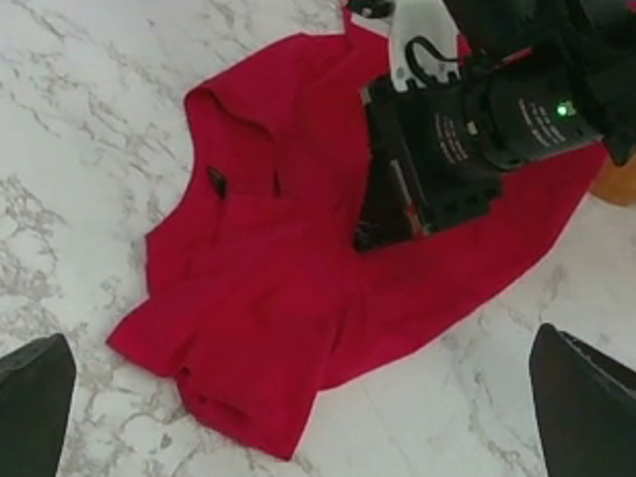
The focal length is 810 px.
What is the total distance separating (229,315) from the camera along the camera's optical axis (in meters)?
0.49

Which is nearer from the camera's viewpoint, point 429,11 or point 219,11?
point 429,11

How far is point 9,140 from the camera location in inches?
20.44

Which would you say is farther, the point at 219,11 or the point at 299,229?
the point at 219,11

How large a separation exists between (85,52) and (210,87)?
0.313 ft

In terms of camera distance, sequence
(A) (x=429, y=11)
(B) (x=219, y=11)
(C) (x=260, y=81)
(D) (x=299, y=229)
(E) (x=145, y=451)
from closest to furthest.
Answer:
1. (E) (x=145, y=451)
2. (A) (x=429, y=11)
3. (D) (x=299, y=229)
4. (C) (x=260, y=81)
5. (B) (x=219, y=11)

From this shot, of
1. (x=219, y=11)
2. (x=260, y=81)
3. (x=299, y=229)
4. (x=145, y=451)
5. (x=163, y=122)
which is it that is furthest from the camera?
(x=219, y=11)

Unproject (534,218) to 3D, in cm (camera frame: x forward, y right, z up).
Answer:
(54.2, 14.4, 1.3)

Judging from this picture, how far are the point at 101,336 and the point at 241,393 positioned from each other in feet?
0.28

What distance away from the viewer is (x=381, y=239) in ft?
1.72

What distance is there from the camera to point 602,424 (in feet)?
0.38

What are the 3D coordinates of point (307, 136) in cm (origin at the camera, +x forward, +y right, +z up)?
(60.0, -0.8, 7.5)

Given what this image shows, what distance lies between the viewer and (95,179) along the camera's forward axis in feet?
1.72

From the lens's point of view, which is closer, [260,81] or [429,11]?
[429,11]

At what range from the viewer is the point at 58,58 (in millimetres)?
579

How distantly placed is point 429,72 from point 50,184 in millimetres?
246

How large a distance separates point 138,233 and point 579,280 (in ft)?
1.11

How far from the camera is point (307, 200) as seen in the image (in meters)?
0.57

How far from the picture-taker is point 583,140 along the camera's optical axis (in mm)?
399

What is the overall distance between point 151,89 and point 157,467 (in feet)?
0.95

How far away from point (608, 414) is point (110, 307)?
39.5cm

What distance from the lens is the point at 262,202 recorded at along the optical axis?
54.9cm

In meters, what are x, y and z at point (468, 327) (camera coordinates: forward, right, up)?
(0.558, 0.103, -0.062)
